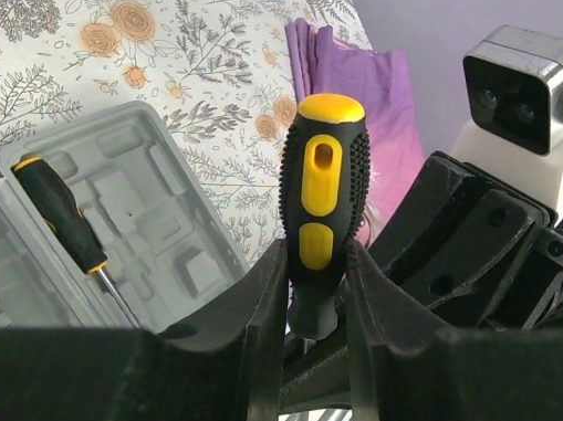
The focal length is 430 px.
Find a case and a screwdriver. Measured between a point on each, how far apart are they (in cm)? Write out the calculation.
Case: pixel (170, 250), depth ≈ 35.0 cm
Screwdriver: pixel (44, 187), depth ≈ 27.5 cm
Gap across the image ≈ 7.4 cm
Depth gap = 35.0 - 27.5 = 7.5 cm
Distance = sqrt(gap across the image^2 + depth gap^2) = sqrt(7.4^2 + 7.5^2) = 10.5 cm
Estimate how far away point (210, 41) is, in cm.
43.8
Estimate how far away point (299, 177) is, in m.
0.12
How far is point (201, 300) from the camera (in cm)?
36.0
